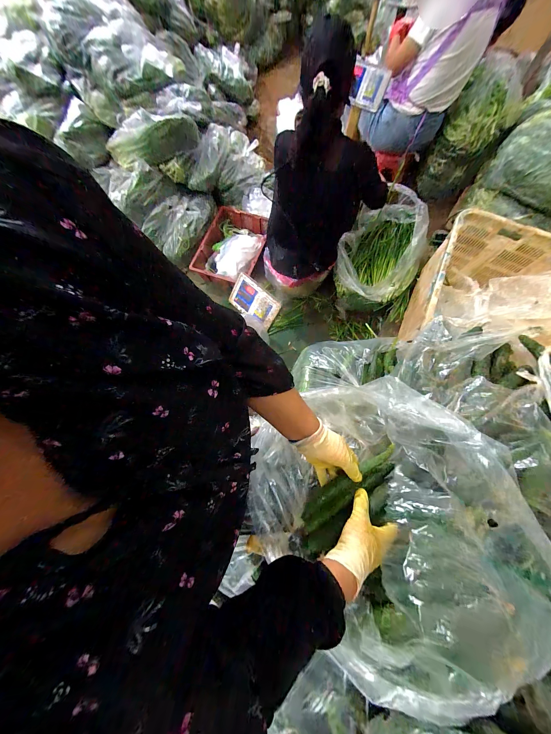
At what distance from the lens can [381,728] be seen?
351 millimetres

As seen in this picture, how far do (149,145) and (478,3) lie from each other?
157.8 cm

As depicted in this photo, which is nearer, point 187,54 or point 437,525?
point 437,525

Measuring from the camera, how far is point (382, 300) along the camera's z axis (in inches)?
50.34

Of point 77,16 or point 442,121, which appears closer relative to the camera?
point 77,16

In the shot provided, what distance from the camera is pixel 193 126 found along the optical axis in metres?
1.24

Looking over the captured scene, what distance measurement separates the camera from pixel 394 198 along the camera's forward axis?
1278 mm

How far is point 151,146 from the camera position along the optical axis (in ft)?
4.17

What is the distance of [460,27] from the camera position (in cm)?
104.7

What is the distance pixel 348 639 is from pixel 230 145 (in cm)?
206.8

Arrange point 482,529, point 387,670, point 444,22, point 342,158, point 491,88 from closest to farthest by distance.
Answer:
point 387,670 < point 482,529 < point 342,158 < point 444,22 < point 491,88

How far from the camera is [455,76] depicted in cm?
120.7

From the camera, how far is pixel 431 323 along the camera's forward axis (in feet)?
2.02

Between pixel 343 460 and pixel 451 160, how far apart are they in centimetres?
199.3

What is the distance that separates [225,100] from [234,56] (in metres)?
0.23

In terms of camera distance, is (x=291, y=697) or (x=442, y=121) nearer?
(x=291, y=697)

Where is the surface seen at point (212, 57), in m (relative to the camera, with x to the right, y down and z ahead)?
(-0.372, -1.843, 1.446)

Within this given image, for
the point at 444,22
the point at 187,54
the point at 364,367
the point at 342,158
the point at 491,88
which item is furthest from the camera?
the point at 187,54

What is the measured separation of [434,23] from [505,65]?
421 millimetres

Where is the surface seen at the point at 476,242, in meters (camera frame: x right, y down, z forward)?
(0.912, -0.567, 1.103)

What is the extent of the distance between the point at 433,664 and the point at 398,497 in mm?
183

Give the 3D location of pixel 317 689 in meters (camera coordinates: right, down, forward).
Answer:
(0.071, 0.548, 0.413)

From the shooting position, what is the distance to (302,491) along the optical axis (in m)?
0.47
